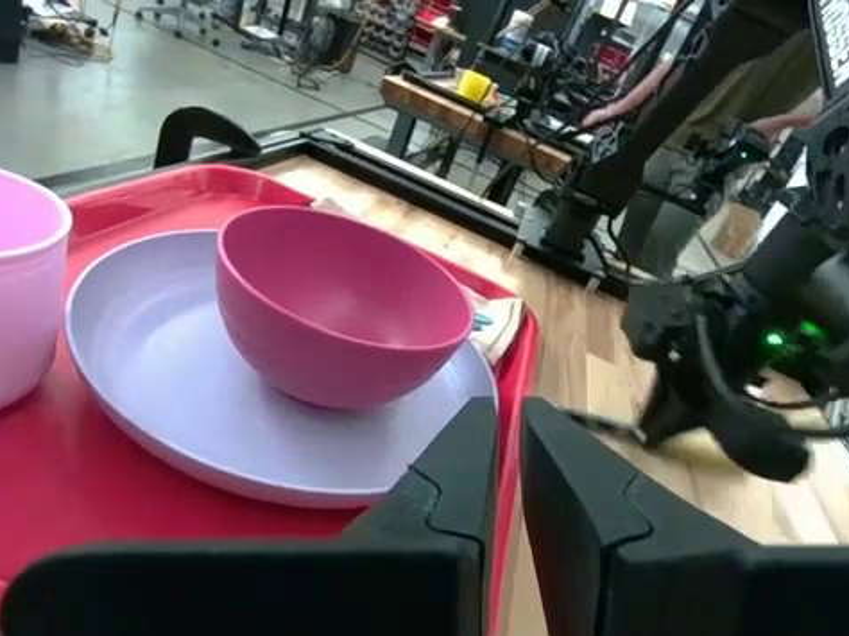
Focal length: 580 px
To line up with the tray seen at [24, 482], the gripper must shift left.
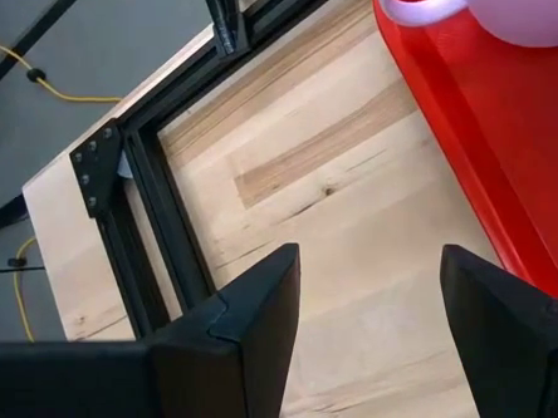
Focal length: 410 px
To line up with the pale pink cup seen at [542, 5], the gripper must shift right.
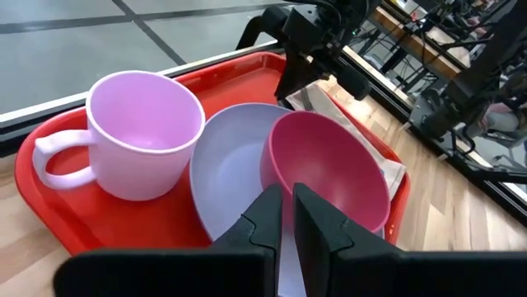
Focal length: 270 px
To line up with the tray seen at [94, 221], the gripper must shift left.
